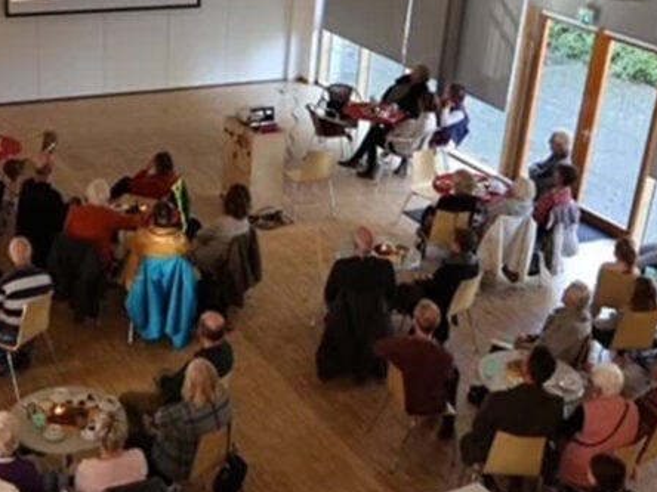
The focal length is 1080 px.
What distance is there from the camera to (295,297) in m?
9.35

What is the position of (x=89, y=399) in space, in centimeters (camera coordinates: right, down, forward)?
(-139, 90, 622)

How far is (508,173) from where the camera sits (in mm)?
12508

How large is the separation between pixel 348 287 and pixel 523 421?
6.48 feet

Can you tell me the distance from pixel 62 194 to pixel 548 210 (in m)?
4.72

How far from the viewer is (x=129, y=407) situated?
6.45m

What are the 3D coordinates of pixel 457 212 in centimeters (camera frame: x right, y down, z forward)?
(112, -29, 955)

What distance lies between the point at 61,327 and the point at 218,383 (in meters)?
2.85

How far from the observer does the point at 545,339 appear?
299 inches

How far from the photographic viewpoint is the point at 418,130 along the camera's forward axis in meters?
11.7

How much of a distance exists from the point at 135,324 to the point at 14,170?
2.25 metres

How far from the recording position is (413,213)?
1144 centimetres

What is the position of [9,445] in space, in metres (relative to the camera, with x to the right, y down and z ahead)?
(-1.61, 1.01, 5.38)

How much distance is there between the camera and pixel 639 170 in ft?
35.6

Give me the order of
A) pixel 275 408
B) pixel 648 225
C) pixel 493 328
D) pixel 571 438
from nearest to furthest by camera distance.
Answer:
pixel 571 438 → pixel 275 408 → pixel 493 328 → pixel 648 225

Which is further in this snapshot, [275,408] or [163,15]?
[163,15]

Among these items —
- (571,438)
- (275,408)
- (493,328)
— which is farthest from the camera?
(493,328)

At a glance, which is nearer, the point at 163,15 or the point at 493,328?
the point at 493,328

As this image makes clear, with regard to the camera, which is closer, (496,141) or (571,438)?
(571,438)

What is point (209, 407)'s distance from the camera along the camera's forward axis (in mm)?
5972

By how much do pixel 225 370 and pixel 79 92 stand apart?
327 inches

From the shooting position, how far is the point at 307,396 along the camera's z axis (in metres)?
7.95

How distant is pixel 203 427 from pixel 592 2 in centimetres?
689
